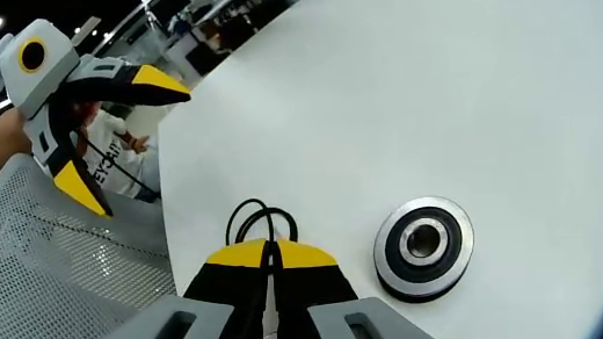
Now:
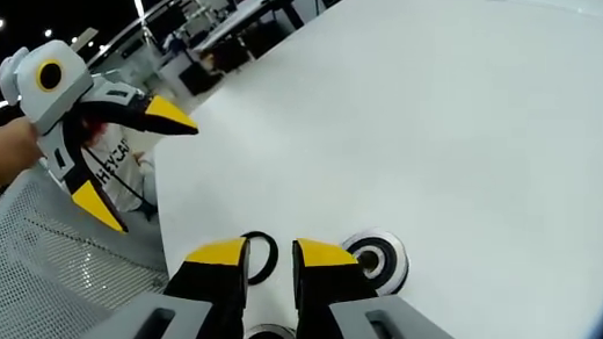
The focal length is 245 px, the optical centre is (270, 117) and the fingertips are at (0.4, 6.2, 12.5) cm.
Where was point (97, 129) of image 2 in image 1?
[90, 112]
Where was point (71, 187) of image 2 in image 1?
[53, 170]
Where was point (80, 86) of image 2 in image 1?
[66, 65]
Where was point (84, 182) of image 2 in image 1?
[66, 164]
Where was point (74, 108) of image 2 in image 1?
[61, 89]
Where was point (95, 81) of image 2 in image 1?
[82, 59]
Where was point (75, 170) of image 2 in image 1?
[59, 152]
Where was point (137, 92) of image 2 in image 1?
[125, 64]
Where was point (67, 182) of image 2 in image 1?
[50, 166]
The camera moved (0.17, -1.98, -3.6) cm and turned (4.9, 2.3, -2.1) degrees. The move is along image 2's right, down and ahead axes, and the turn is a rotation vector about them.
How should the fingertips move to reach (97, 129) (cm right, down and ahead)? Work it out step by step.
Same point in image 1: (90, 112)
Lens distortion: too large to triangulate
Estimated depth ≈ 23.6 cm
Right of the camera ≈ -20.3 cm
Down from the camera ≈ 1.4 cm
Offset = (right, down, depth) − fingertips = (-20.3, 1.4, 23.6) − (0.4, 6.2, 12.5) = (-20.7, -4.8, 11.1) cm
Between the fingers? no
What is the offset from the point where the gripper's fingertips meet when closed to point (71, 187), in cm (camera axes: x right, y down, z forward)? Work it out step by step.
Same point in image 1: (53, 170)
Lens distortion: too large to triangulate
Estimated depth ≈ 13.4 cm
Right of the camera ≈ -15.1 cm
Down from the camera ≈ 5.3 cm
Offset = (right, down, depth) − fingertips = (-15.1, 5.3, 13.4) − (0.4, 6.2, 12.5) = (-15.5, -0.9, 0.9) cm
Between the fingers? no
